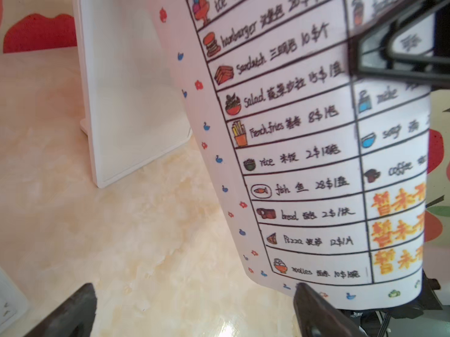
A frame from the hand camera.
Q1. If I want the fingers aimed exactly at the paper near column 311, row 139, how do I shift them without going forward? No need to be exact.
A1. 7 centimeters to the right and 5 centimeters up to line up with the paper near column 311, row 139.

Q2. would 10 centimeters of forward travel leave the gripper short of the paper near column 311, row 139
Reply YES or NO.
A2. NO.

